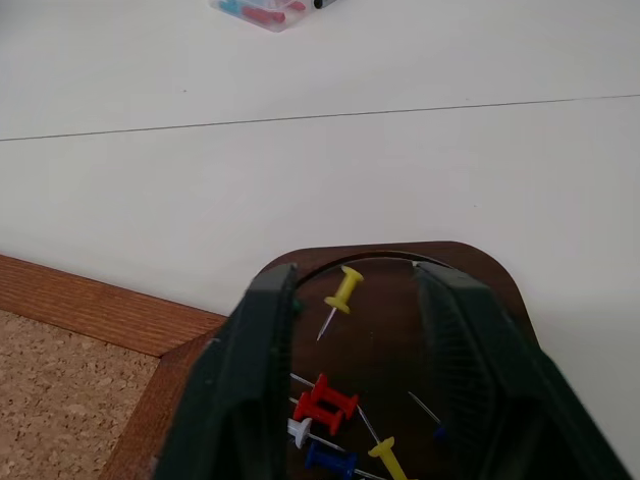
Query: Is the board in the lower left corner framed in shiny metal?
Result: No, the board's frame is made of reddish-brown wood.
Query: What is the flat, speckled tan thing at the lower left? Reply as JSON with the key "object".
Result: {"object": "cork board"}
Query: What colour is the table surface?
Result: White
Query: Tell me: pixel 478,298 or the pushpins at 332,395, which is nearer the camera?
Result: pixel 478,298
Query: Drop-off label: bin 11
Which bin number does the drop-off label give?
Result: Bin 11
